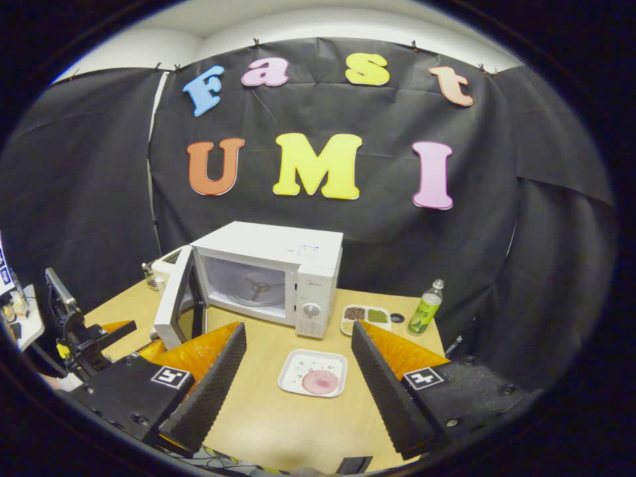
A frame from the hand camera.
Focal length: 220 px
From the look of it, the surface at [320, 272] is 461 mm from the camera.
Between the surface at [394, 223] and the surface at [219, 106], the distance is 1001 mm.
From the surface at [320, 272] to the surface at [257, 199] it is 566 mm.
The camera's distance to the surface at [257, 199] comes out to 878 mm.
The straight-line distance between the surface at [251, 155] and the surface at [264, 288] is 626 mm.
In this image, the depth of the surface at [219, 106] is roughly 749 mm.
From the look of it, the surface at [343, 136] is 765 mm from the camera.
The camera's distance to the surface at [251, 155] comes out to 817 mm.
